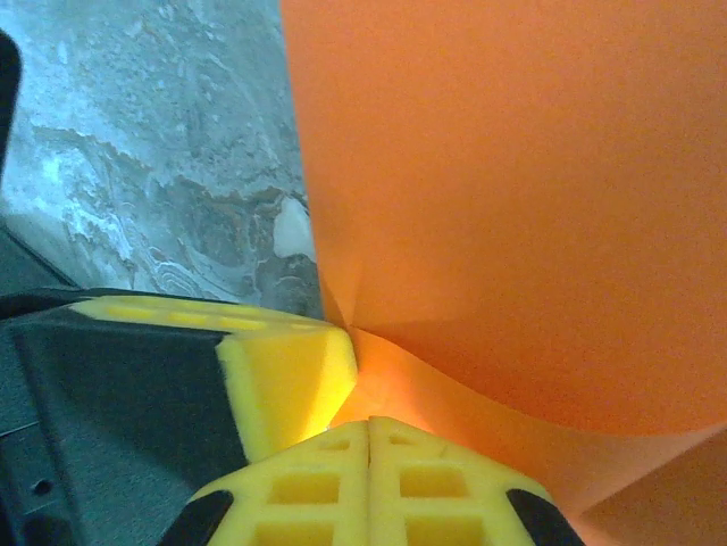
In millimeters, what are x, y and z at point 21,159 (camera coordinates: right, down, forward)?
(-243, -80, 310)

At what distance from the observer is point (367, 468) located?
0.229 feet

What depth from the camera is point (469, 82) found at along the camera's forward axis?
80mm

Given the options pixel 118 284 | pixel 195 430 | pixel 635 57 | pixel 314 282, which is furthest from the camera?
pixel 118 284

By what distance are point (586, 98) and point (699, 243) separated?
0.027m

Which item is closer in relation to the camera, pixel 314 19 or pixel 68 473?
pixel 68 473

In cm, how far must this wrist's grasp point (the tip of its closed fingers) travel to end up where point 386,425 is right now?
1.0

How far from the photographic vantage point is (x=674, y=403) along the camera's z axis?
0.069m

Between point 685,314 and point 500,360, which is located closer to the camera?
point 685,314

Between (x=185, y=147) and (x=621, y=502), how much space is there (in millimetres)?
155

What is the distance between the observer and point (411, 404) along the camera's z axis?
4.15 inches

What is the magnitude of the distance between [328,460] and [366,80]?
0.248 ft

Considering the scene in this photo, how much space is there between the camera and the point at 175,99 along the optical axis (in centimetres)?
15.0

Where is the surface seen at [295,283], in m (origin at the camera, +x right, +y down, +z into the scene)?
(-0.020, 0.003, 0.128)

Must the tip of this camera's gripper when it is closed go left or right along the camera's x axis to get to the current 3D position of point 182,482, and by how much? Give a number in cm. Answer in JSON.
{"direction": "left", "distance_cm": 3.6}

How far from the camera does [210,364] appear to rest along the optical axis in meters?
0.083

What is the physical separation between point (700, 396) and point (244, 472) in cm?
7.1

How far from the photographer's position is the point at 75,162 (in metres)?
0.233

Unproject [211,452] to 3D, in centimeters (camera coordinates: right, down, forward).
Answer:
(-2.9, 3.4, 8.4)

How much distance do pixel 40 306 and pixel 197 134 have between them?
0.073 m

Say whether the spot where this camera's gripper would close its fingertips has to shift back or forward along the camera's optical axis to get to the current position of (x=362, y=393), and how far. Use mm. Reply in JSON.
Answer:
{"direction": "forward", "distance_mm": 23}

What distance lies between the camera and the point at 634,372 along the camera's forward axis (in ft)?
0.236

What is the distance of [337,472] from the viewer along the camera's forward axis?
69 millimetres

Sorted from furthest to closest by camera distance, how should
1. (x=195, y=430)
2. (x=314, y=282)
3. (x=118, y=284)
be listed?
(x=118, y=284)
(x=314, y=282)
(x=195, y=430)

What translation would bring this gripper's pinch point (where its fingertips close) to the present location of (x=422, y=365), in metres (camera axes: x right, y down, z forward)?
(0.012, -0.014, 0.008)

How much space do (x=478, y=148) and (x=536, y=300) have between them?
1.17 inches

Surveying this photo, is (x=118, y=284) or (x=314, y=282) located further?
(x=118, y=284)
